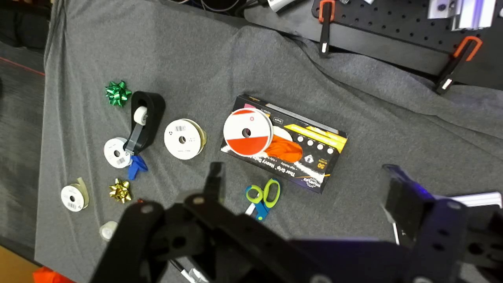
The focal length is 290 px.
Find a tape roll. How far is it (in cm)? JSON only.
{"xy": [118, 157], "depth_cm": 80.8}
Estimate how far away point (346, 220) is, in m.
0.671
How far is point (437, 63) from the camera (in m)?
0.549
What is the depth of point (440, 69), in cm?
55.0
